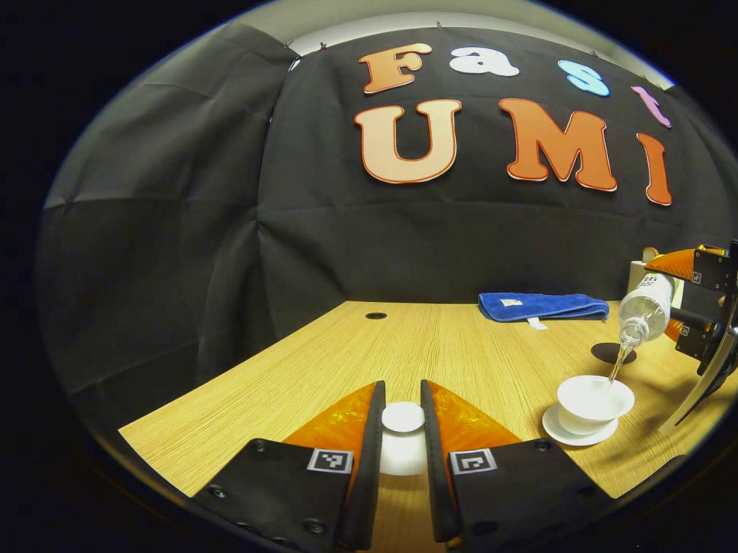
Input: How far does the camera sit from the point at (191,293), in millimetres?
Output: 466 mm.
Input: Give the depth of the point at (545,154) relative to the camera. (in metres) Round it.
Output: 0.46 m.
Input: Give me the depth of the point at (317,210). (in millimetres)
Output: 687 mm.
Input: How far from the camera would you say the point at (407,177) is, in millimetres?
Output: 621 mm.
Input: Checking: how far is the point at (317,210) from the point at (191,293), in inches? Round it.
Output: 17 in.
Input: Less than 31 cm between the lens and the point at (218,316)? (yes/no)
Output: No.
